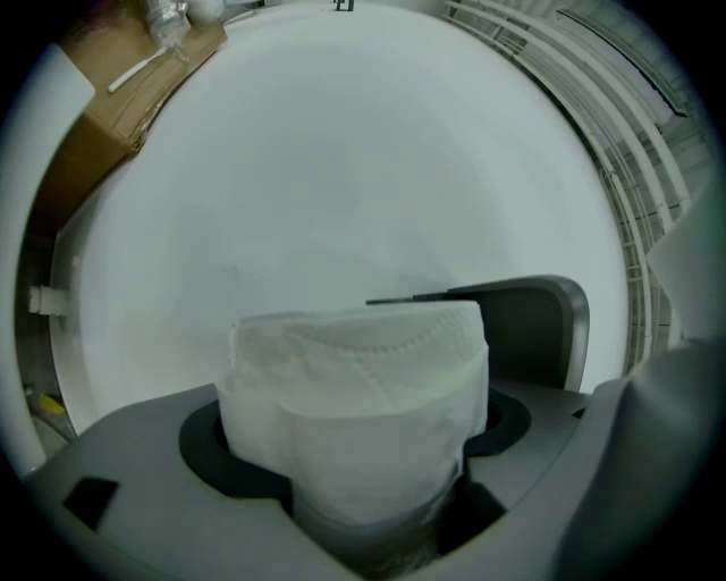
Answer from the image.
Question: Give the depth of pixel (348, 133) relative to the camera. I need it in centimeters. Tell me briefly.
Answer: Roughly 15.5cm.

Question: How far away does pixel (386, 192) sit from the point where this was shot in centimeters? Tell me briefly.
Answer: Estimated at 16.0cm.

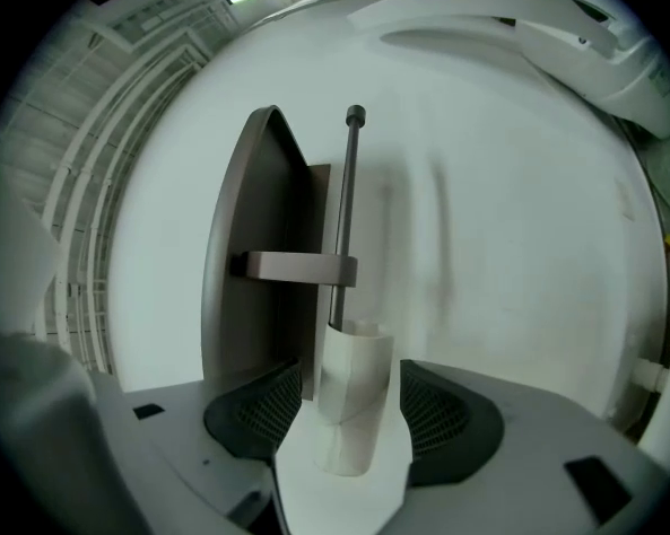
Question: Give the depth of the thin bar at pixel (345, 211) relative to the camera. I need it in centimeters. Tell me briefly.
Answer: Roughly 12.7cm.

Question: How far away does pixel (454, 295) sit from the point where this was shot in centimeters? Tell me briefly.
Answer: Estimated at 15.3cm.

